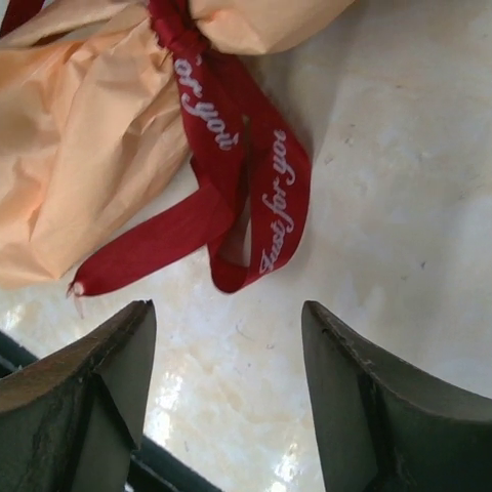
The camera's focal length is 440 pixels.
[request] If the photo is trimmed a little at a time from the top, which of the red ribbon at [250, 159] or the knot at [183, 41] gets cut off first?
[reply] The knot
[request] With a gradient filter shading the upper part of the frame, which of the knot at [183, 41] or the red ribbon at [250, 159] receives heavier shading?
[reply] The knot
